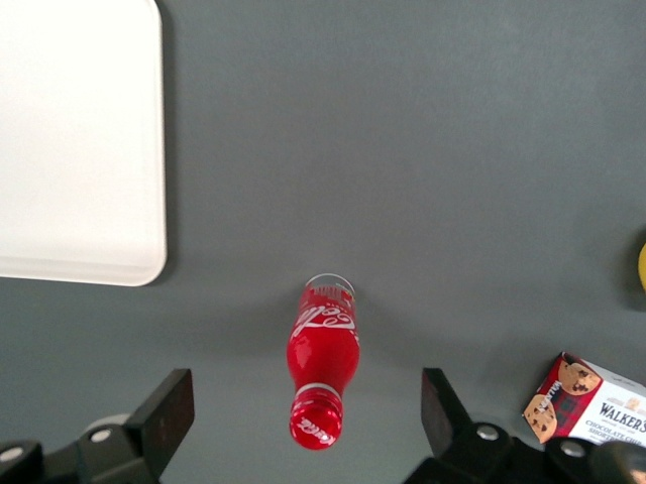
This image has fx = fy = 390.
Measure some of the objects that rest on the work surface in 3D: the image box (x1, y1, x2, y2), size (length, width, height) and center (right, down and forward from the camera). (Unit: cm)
1. red soda bottle: [287, 274, 359, 450], [4.6, 4.2, 18.3], [0.1, 6.9, 29.0] cm

